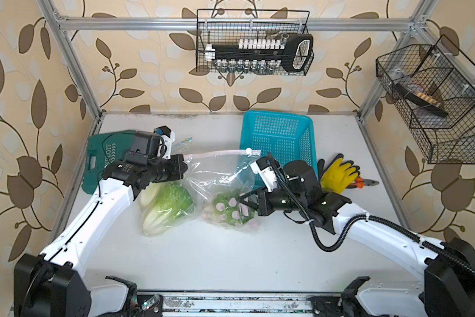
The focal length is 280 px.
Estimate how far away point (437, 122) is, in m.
0.745
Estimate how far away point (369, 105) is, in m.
1.192
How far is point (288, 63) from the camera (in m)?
0.877
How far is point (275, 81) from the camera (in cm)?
113.9
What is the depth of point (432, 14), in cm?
88.1
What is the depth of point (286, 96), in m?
1.194
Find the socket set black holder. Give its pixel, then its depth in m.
(293, 52), 0.849 m
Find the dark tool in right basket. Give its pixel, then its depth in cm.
(399, 89), 77.3 cm
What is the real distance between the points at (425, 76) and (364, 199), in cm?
43.7
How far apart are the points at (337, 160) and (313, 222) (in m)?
0.495
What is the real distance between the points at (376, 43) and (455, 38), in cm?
24.2
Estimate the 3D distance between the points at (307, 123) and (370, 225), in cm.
58.5
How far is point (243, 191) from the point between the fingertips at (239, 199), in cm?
2.7
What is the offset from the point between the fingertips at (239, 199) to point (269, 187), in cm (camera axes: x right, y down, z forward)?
6.9, -4.6, -7.3
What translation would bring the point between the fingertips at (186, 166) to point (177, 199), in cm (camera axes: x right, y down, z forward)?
-3.2, 10.5, 3.9
